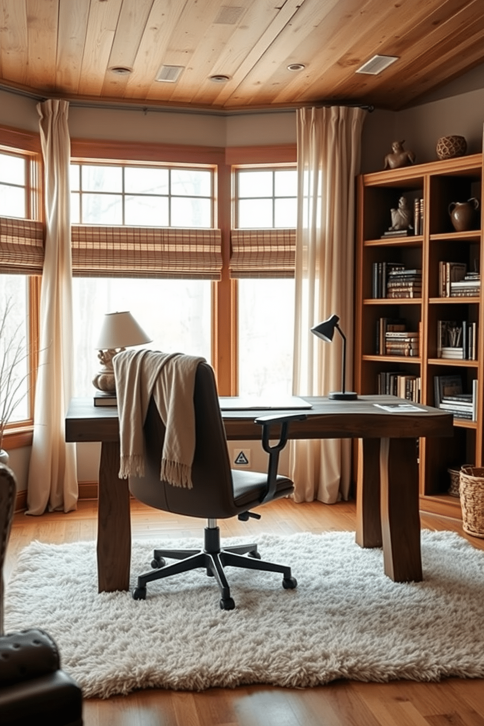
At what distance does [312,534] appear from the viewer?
427 centimetres

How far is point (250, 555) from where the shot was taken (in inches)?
150

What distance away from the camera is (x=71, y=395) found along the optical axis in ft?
16.2

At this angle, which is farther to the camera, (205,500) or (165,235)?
(165,235)

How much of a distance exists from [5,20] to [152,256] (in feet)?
5.91

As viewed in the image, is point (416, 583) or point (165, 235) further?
point (165, 235)

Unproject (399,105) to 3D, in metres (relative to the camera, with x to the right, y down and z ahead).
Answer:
(1.05, -1.71, 5.20)

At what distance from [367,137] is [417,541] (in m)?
2.91

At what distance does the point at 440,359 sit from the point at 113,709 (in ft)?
9.71

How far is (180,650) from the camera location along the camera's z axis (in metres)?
2.77

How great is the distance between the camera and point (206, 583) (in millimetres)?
3451

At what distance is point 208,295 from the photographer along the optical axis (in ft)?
17.6

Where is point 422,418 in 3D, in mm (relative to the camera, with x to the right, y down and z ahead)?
(784, 242, 3402)

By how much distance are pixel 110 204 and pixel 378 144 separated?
1.84 metres

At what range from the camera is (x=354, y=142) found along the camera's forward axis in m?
5.07

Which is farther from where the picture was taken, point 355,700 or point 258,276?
point 258,276

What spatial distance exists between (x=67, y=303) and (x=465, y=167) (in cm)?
251

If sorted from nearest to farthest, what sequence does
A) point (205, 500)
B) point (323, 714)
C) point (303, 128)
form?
point (323, 714) < point (205, 500) < point (303, 128)

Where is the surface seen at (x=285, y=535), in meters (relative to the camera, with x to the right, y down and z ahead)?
(0.24, 0.95, 4.32)

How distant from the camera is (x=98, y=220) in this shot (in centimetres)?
512

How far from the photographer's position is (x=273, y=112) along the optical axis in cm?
522

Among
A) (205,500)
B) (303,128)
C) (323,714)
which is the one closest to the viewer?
(323,714)

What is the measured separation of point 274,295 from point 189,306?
1.94 feet
